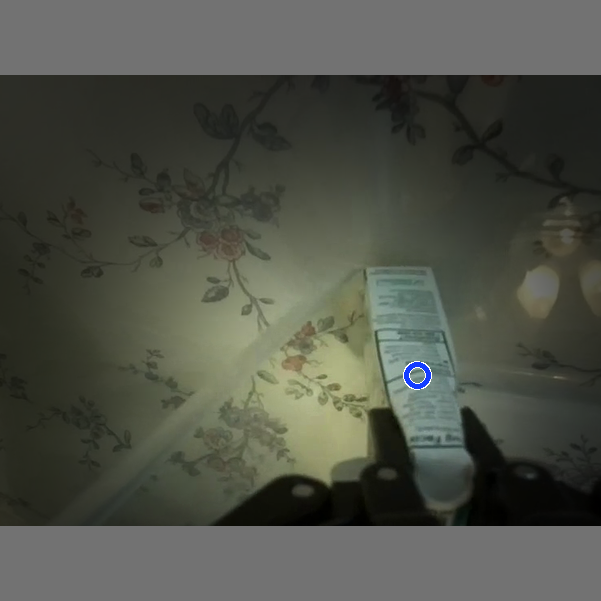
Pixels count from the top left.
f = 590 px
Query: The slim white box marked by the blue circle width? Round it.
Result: Approximately 2 cm
